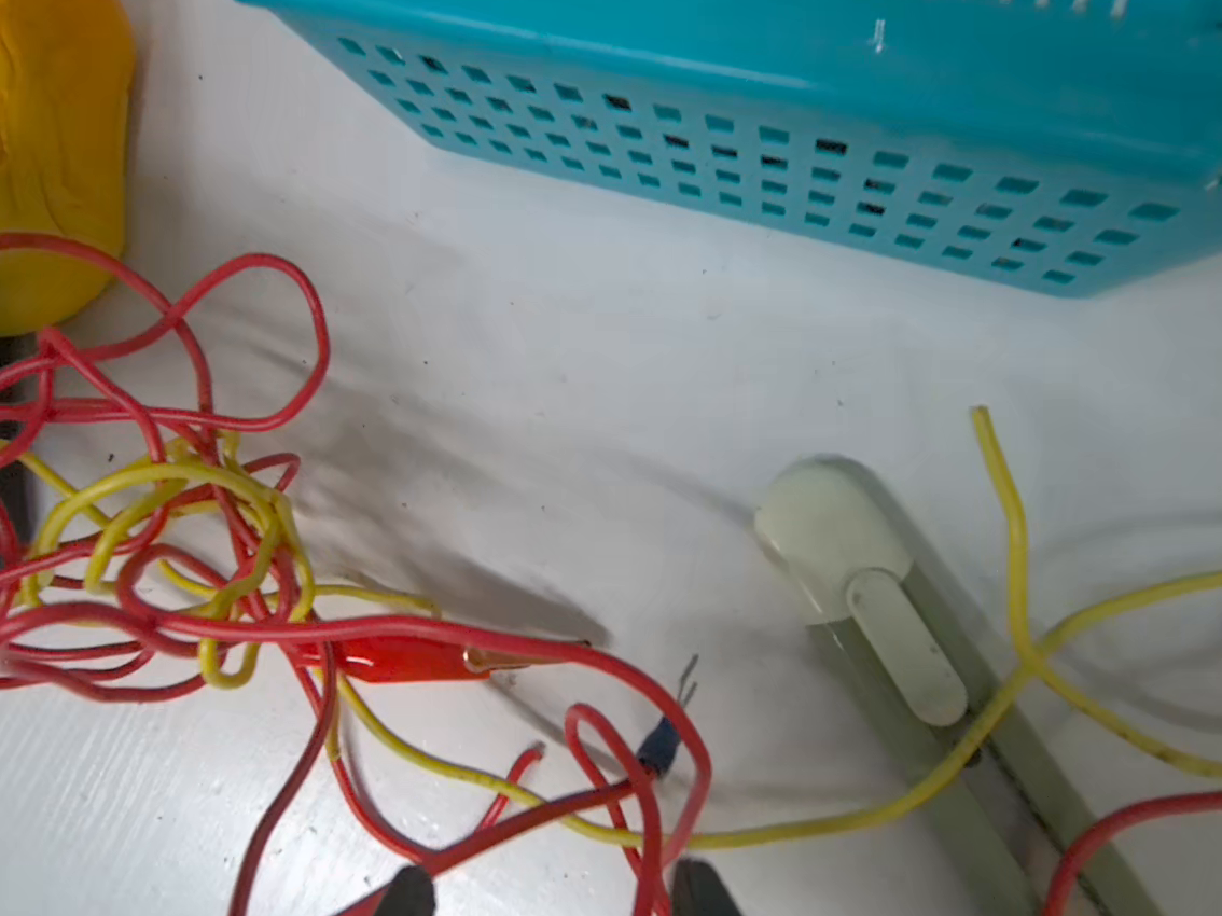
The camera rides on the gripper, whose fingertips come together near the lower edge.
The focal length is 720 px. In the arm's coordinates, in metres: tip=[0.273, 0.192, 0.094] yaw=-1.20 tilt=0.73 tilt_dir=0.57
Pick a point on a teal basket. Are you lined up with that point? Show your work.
Teal basket: at (745, 56)
Spot straight below the gripper: (606, 807)
Gap right in the picture ≈ 0.030 m
Gap up in the picture ≈ 0.098 m
Picture right, in the arm's axes = (cos(yaw), sin(yaw)) = (cos(-1.20), sin(-1.20)) = (0.362, -0.932)
Picture up, in the arm's axes = (-sin(yaw), cos(yaw)) = (0.932, 0.362)
Move = gap right × picture right + gap up × picture up = 0.030 × (0.362, -0.932) + 0.098 × (0.932, 0.362) = (0.102, 0.008) m
Goal = tip + move = (0.273, 0.192) + (0.102, 0.008) = (0.375, 0.200) m
Distance to move = √(0.102² + 0.008²) = 0.102 m
Lined up (within 0.02 m)? 0.102 ≥ 0.02, so no
